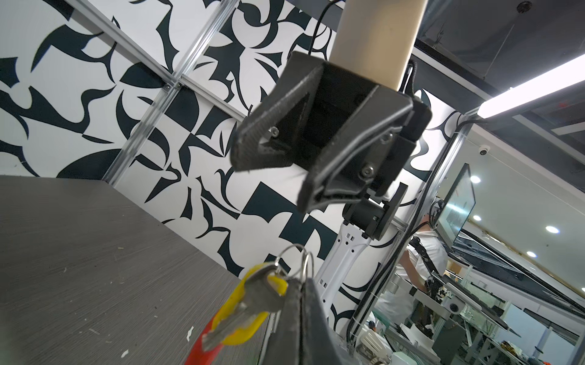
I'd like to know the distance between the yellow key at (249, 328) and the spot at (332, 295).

about 37.4 centimeters

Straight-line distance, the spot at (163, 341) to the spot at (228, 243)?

about 40.0 centimeters

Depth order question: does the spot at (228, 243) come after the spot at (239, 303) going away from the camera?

yes

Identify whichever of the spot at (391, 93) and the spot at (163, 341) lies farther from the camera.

the spot at (163, 341)

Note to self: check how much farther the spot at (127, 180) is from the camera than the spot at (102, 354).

about 47.9 centimeters

